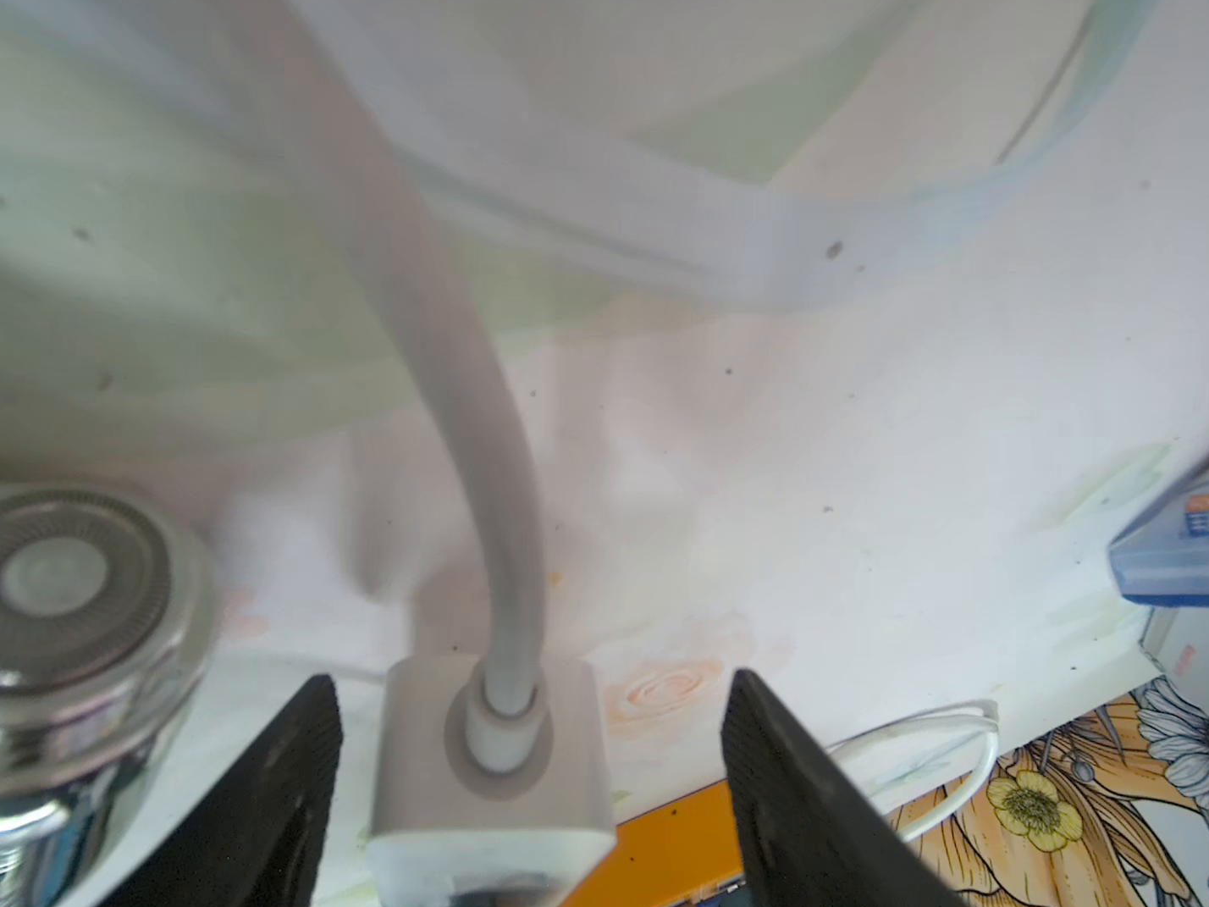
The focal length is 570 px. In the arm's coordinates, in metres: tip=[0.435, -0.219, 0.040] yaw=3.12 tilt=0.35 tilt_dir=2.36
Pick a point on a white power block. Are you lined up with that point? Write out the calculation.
White power block: pixel (484, 835)
Spot straight below the gripper: (538, 709)
Error right in the picture ≈ -0.012 m
Error up in the picture ≈ -0.003 m
Picture right, in the arm's axes = (cos(yaw), sin(yaw)) = (cos(3.12), sin(3.12)) = (-1.000, 0.022)
Picture up, in the arm's axes = (-sin(yaw), cos(yaw)) = (-0.022, -1.000)
Move = error right × picture right + error up × picture up = -0.012 × (-1.000, 0.022) + (-0.003) × (-0.022, -1.000) = (0.012, 0.003) m
New position = tip + move = (0.435, -0.219) + (0.012, 0.003) = (0.447, -0.216) m
Distance to move = √(0.012² + 0.003²) = 0.012 m
Lined up (within 0.02 m)? 0.012 < 0.02, so yes
